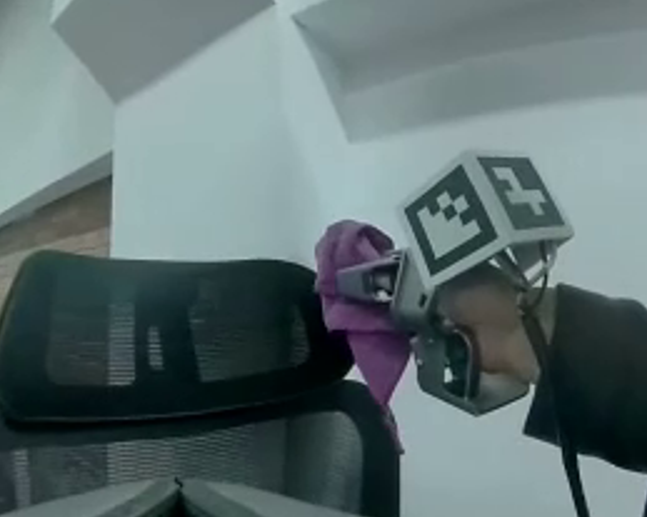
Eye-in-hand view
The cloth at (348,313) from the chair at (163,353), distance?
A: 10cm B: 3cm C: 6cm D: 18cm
D
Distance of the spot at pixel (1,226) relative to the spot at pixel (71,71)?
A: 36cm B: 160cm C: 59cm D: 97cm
D
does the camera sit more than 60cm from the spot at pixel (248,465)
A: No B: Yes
A
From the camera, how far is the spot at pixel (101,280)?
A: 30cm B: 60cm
A
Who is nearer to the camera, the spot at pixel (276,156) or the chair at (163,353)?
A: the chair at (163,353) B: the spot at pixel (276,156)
A
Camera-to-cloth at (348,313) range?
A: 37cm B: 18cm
A
